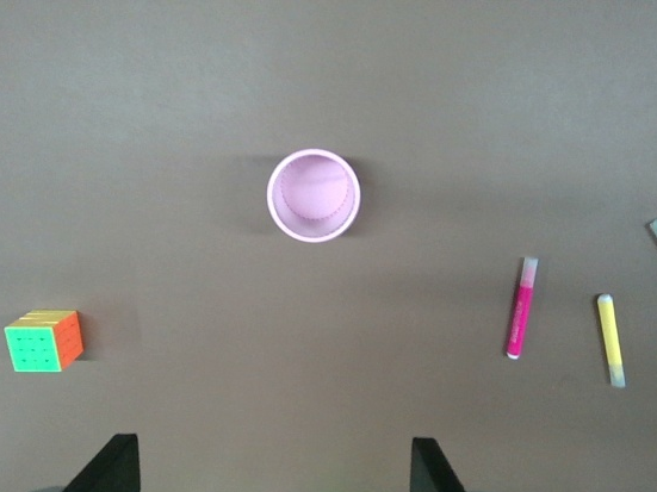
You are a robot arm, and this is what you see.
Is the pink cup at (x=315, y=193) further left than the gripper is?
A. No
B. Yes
A
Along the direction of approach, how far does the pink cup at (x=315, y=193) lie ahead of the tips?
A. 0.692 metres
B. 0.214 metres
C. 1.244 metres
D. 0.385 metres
D
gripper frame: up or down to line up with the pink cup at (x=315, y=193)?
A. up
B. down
A
